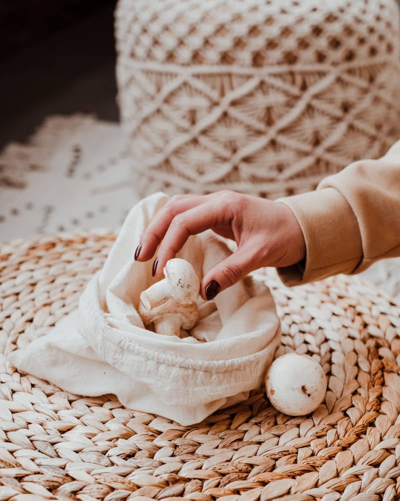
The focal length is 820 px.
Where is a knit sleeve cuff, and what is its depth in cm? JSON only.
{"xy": [324, 236], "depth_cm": 69.2}
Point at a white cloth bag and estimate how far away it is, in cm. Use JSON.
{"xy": [150, 355], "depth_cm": 61.5}
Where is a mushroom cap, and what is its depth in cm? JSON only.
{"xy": [295, 384], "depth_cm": 63.2}
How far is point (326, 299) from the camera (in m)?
0.80
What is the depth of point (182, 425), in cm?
63.9
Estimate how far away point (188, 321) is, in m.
0.68
